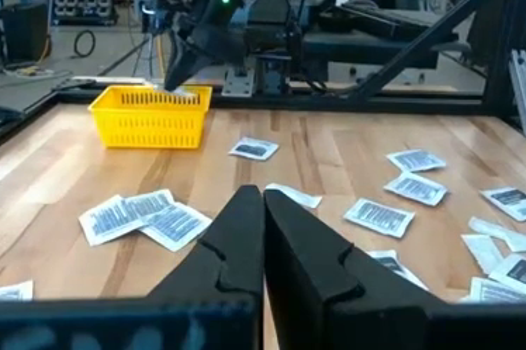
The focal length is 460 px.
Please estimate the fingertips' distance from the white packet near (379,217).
It's 36.3 centimeters.
